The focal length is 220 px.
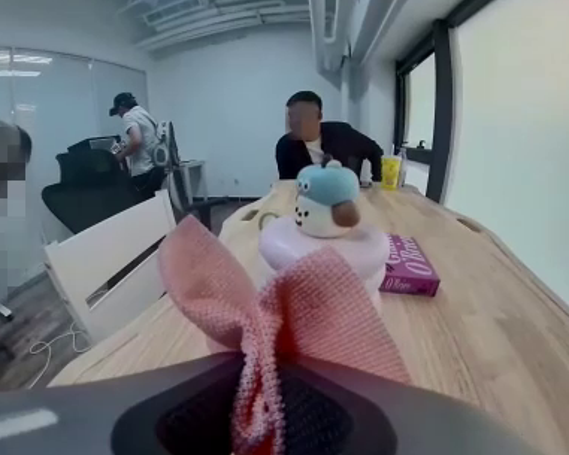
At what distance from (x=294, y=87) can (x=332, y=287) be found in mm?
3478

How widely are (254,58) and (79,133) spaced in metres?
2.558

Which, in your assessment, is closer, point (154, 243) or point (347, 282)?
point (347, 282)

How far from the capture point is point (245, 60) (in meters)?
2.879

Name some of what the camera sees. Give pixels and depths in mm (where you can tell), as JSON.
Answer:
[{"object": "cloth", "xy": [281, 309]}, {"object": "container", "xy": [326, 236], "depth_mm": 104}]

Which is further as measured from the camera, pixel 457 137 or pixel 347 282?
pixel 457 137

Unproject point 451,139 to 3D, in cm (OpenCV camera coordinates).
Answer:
(101.7, -53.7, 117.5)

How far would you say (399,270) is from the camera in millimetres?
322

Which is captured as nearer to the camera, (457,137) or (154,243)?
(154,243)

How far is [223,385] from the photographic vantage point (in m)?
0.078

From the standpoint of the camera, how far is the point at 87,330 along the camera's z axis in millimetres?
262

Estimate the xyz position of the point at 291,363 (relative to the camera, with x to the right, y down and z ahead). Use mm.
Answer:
(4, 62, 93)

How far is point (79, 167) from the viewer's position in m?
0.737

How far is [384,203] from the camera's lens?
0.798m

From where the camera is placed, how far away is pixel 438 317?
0.265 m

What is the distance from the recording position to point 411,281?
0.306 meters

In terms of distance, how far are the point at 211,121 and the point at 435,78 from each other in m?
3.057

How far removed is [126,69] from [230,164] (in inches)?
87.24
